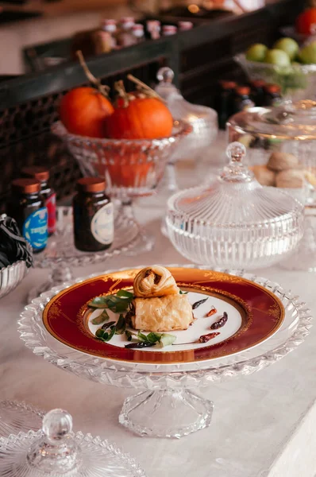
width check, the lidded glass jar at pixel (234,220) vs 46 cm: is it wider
No
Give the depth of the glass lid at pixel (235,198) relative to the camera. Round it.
Around 165 cm
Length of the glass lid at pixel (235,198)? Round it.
Around 18 cm
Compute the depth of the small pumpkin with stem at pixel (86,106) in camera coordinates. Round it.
Around 185 cm
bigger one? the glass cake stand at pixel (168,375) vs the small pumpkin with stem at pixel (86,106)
The glass cake stand
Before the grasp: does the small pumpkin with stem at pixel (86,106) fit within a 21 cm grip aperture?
Yes
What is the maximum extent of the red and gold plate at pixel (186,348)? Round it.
Around 28 cm
